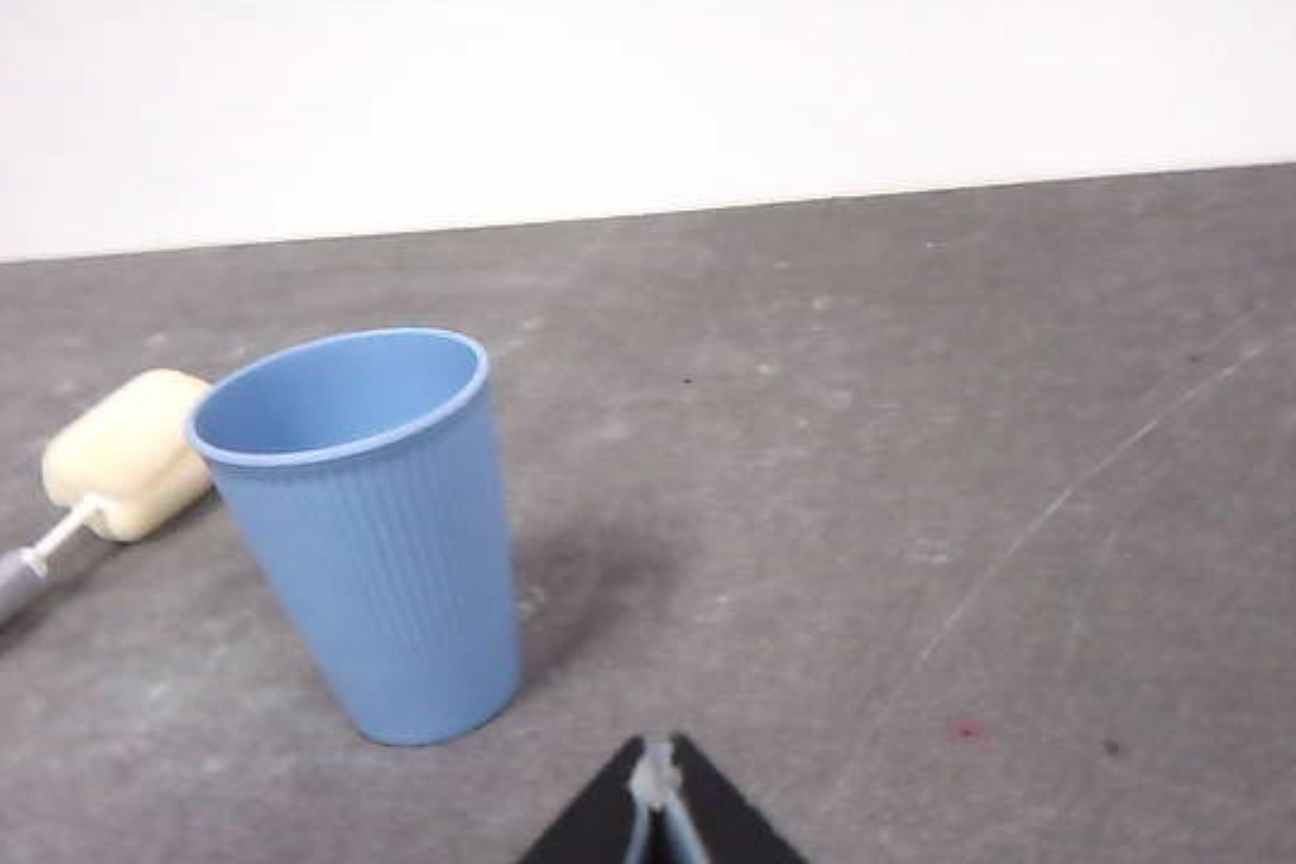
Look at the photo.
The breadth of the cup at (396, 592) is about 2.7 inches.
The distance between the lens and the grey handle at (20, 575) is 16.5 inches.
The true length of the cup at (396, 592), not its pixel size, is 4.8 inches.
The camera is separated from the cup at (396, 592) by 11.4 inches.
